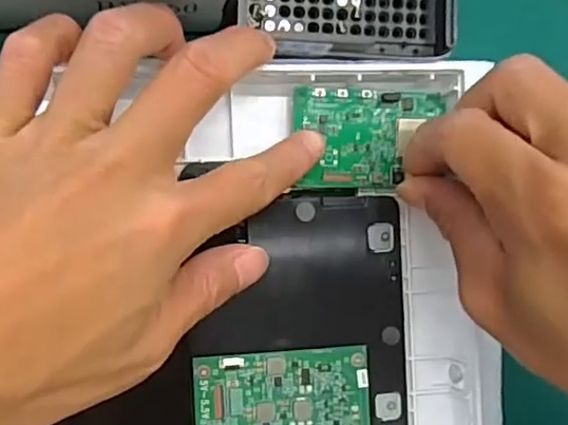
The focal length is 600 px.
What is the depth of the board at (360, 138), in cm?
24.3
